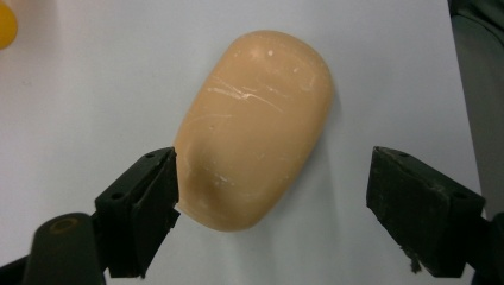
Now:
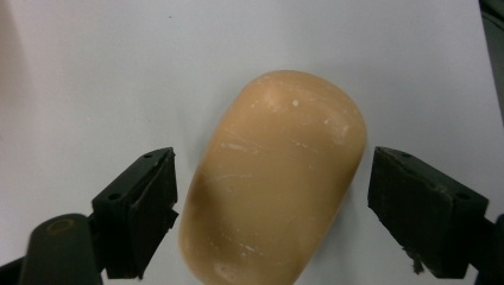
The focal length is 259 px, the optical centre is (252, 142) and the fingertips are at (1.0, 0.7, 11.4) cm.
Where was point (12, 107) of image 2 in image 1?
[42, 58]
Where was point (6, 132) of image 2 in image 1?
[34, 79]
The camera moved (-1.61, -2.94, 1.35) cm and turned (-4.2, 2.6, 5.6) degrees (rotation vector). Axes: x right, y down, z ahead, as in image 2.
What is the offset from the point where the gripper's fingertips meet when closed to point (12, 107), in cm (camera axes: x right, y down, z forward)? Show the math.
In image 1: (42, 58)
Lens distortion: small
With the camera's turn undone = (42, 58) rotated by (4.2, -2.6, -5.6) degrees = (7, 56)
Disparity in y = 56 - 107 = -51 px
Pixels from centre = 56 - 142 = -86 px
Depth = (focal length * move down - pixels from centre * move ahead) / disparity = (259 * (-2.94) - (-86) * 1.35) / (-51) = (-761.46 - (-116.1)) / (-51) = -645.36 / (-51) = 12.7 cm
Right of the camera = (x - centre x) * depth / focal length = (12 - 252) * 12.7 / 259 = -11.8 cm
Down from the camera = (y - centre y) * depth / focal length = (107 - 142) * 12.7 / 259 = -1.7 cm
From the fingertips = (right, down, depth) - fingertips = (-11.8, -1.7, 12.7) - (1.0, 0.7, 11.4) = (-12.8, -2.4, 1.3) cm
Between the fingers? no
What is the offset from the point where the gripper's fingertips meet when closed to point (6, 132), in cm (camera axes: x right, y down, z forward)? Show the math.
In image 1: (34, 79)
Lens distortion: small
With the camera's turn undone = (34, 79) rotated by (4.2, -2.6, -5.6) degrees = (2, 79)
Disparity in y = 79 - 132 = -53 px
Pixels from centre = 79 - 142 = -63 px
Depth = (focal length * move down - pixels from centre * move ahead) / disparity = (259 * (-2.94) - (-63) * 1.35) / (-53) = (-761.46 - (-85.05)) / (-53) = -676.41 / (-53) = 12.8 cm
Right of the camera = (x - centre x) * depth / focal length = (6 - 252) * 12.8 / 259 = -12.2 cm
Down from the camera = (y - centre y) * depth / focal length = (132 - 142) * 12.8 / 259 = -0.5 cm
From the fingertips = (right, down, depth) - fingertips = (-12.2, -0.5, 12.8) - (1.0, 0.7, 11.4) = (-13.2, -1.2, 1.4) cm
Between the fingers? no
